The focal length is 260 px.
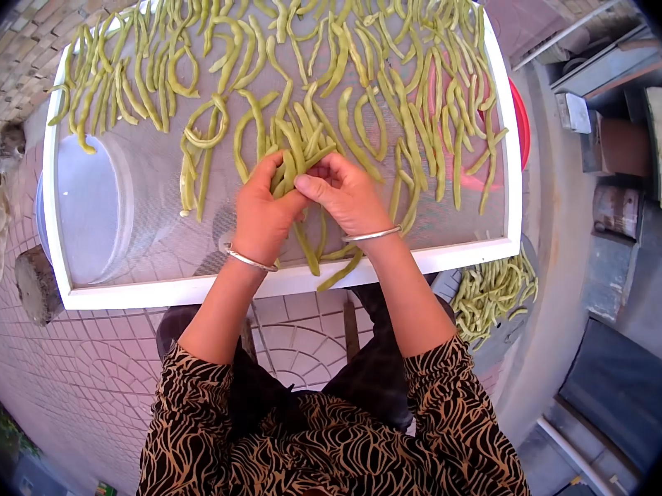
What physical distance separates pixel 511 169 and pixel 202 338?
56.2 cm

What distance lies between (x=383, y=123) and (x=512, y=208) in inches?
11.90

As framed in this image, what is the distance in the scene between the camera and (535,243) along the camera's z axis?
0.973m

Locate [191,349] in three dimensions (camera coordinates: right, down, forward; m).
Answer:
(-0.147, 0.108, 0.226)

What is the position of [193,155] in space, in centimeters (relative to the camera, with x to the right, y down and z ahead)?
(-19.5, -13.2, 31.0)

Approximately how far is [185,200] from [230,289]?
17.6 cm

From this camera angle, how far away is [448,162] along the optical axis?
380 mm

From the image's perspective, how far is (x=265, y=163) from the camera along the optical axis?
25.1cm

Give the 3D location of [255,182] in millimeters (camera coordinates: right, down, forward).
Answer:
(-76, -66, 243)

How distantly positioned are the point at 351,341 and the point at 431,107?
1.987 ft

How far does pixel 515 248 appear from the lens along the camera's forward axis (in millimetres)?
422

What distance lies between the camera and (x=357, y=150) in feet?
1.159

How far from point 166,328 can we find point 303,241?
0.231 metres

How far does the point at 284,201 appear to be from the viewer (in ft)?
0.815

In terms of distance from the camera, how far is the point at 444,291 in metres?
0.578

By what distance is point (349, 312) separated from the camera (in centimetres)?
78.0

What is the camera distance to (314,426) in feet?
0.978
